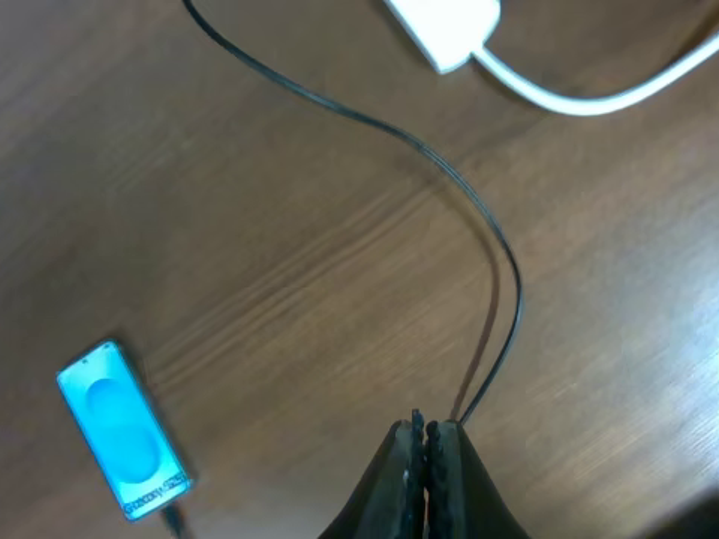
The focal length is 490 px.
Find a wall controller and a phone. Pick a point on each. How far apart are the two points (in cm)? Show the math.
Wall controller: at (451, 24), depth ≈ 36.5 cm
Phone: at (125, 436), depth ≈ 41.6 cm
Gap across the image ≈ 43.1 cm
Depth gap = 41.6 - 36.5 = 5.1 cm
Straight-line distance = sqrt(gap across the image^2 + depth gap^2) = sqrt(43.1^2 + 5.1^2) = 43.4 cm
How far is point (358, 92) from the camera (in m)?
0.401
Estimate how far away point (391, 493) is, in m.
0.065
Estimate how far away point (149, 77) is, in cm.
43.0
